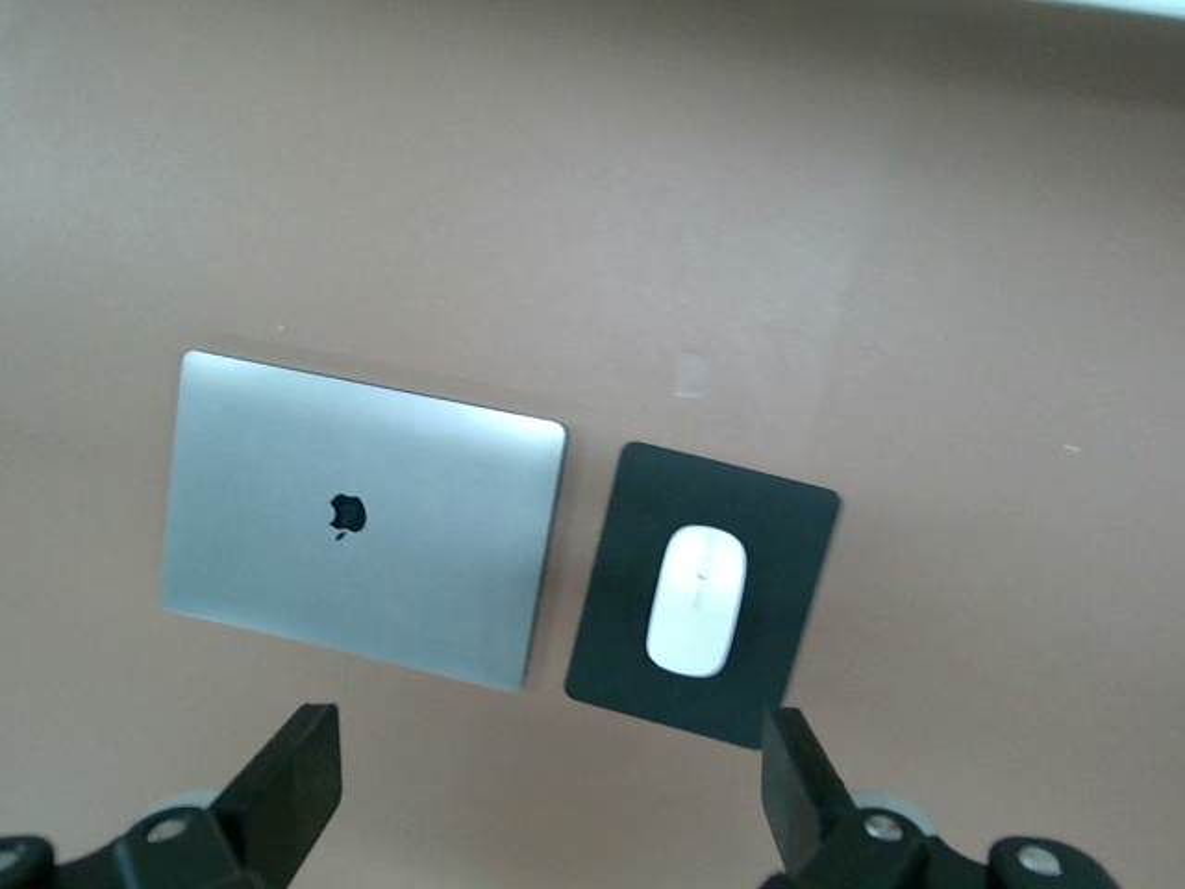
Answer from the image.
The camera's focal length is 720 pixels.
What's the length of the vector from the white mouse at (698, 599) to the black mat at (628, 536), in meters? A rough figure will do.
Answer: 0.07
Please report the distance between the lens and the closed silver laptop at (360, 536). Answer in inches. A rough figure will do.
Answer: 22
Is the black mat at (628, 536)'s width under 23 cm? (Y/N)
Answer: Y
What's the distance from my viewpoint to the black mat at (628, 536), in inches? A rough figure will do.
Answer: 21
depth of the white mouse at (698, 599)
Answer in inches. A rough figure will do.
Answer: 21
